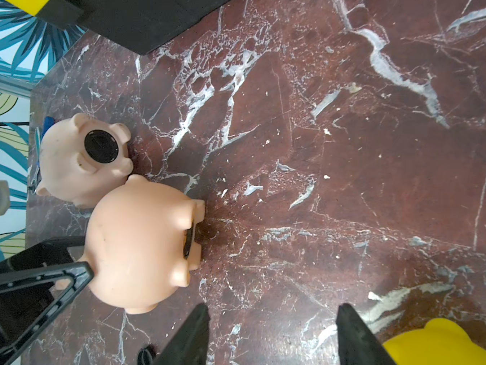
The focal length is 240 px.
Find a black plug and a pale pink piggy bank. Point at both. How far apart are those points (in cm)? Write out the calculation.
Black plug: pixel (101, 146), depth: about 33.8 cm
Pale pink piggy bank: pixel (76, 163), depth: about 30.4 cm
Gap in the image plane: about 2.4 cm
Depth gap = 33.8 - 30.4 = 3.4 cm
Straight-line distance = sqrt(gap in the image plane^2 + depth gap^2) = sqrt(2.4^2 + 3.4^2) = 4.2 cm
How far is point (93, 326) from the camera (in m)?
0.400
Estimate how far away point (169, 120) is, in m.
0.350
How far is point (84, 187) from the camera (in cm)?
32.1
